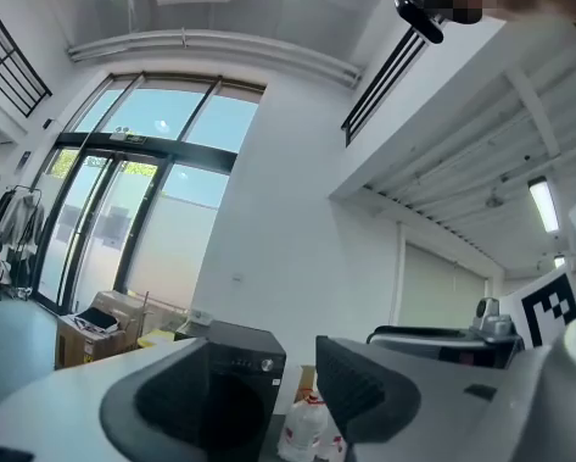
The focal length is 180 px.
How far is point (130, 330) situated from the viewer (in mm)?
1083

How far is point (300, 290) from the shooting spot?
5.797ft

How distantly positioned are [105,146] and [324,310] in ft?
12.19

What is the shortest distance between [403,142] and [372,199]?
3.477 feet

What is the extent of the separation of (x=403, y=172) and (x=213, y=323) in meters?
2.29

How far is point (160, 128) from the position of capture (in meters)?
2.16

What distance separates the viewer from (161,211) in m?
1.89

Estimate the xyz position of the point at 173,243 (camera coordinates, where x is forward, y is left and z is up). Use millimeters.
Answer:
(1811, 1277, -118)

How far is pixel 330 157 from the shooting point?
2.34 meters

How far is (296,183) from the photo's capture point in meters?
2.09

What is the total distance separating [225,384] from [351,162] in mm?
2049

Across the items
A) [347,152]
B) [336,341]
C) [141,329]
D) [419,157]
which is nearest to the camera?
[336,341]

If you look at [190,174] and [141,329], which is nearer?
[141,329]

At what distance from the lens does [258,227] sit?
6.015ft

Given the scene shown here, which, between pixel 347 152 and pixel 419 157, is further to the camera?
pixel 347 152

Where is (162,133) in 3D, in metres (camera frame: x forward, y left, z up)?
(2.148, 1.751, 1.466)

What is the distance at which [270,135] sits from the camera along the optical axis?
2.20m

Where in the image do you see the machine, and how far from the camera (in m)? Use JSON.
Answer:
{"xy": [245, 361], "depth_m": 0.732}
